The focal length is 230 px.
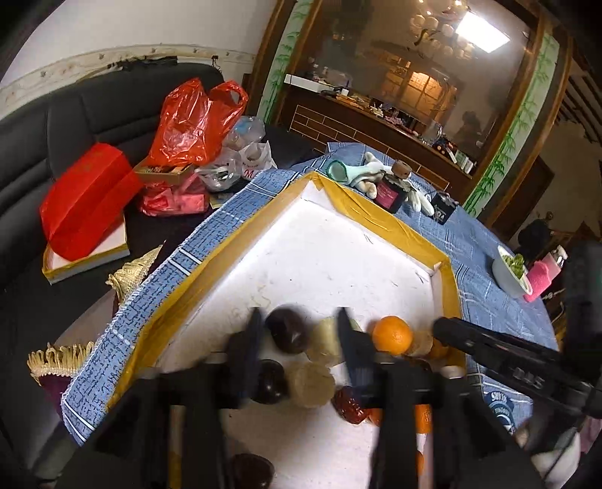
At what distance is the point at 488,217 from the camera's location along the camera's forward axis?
1087 mm

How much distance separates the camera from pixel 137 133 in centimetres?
66.8

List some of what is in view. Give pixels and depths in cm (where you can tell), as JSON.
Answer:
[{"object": "dark round fruit", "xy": [288, 333], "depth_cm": 14.8}, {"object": "black sofa", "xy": [56, 124]}, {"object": "pink-sleeved bottle", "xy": [541, 278]}, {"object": "yellow-rimmed white tray", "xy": [376, 222], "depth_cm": 29.1}, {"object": "red date", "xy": [350, 408], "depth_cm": 12.6}]

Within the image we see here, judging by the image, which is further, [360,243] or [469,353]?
[360,243]

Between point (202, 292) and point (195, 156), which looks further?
point (195, 156)

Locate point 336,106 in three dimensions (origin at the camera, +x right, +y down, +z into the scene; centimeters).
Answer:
(19.5, -78.9, 105.6)

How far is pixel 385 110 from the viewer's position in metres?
1.125

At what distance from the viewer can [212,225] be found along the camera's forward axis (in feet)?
0.674

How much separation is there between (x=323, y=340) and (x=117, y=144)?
3.163ft

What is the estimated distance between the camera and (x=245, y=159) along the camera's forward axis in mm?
852

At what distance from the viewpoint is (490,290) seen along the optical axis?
31.7 centimetres

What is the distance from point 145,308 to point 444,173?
1352mm

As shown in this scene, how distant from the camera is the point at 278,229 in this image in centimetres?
23.9

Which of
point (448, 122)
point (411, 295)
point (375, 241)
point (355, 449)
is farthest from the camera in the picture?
point (448, 122)

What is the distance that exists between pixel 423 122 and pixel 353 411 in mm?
1464

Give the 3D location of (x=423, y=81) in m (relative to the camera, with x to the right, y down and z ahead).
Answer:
(0.715, -0.993, 0.915)

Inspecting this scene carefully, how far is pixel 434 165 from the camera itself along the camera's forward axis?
1030 millimetres

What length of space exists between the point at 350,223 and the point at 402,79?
4.248 ft
